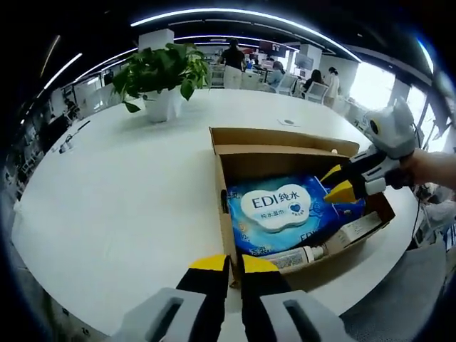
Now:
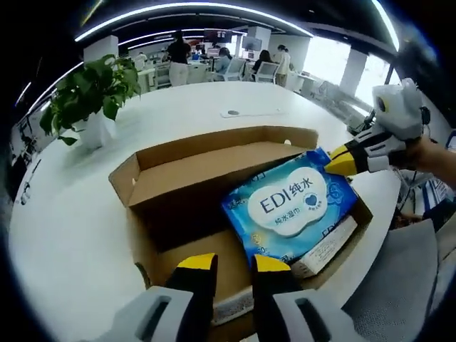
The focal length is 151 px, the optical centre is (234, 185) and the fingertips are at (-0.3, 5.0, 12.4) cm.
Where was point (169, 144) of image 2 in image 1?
[242, 130]
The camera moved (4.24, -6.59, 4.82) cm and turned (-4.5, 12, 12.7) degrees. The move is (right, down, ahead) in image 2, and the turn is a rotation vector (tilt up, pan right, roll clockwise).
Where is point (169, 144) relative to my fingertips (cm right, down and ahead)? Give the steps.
Match in image 1: (242, 130)
Lens distortion: too large to triangulate
Estimated depth ~ 26.4 cm
Right of the camera ~ -12.6 cm
Down from the camera ~ -7.8 cm
From the fingertips = (right, down, depth) - fingertips = (-12.6, -7.8, 26.4) - (-0.3, 5.0, 12.4) = (-12.3, -12.8, 14.0) cm
Is that point where the fingertips would close? no
